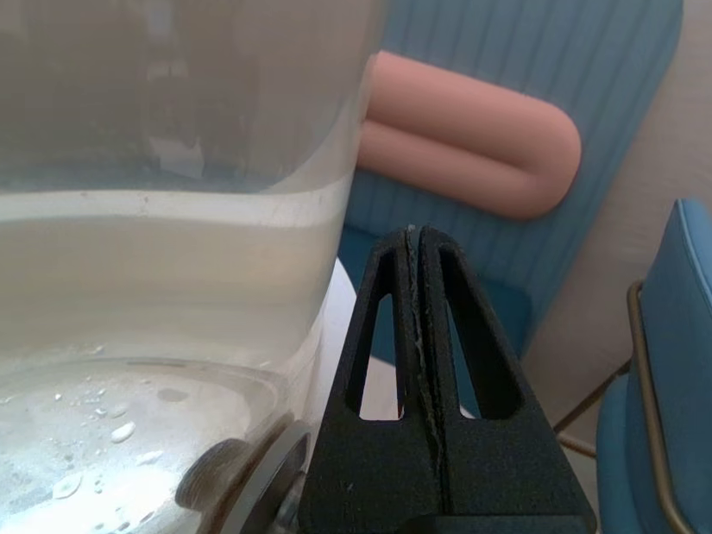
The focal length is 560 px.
### Is it the blue chair seen at <694, 387> or point <601, 90> that's farther from the camera?
Point <601, 90>.

### I'm trying to tell which is farther from the camera, point <638, 468> or point <449, 193>.
Point <449, 193>.

### which one is more distant point <681, 262> or point <579, 223>
Point <579, 223>.

### Identify the one closer to the camera: point <683, 400> or point <588, 344>.
Point <683, 400>.

### How far from point <638, 468> is the blue chair seen at <694, 387>?
Approx. 150 millimeters.

### If I drew a straight line from point <601, 90> to point <681, 262>, how long would it be?
Approx. 268 millimeters.

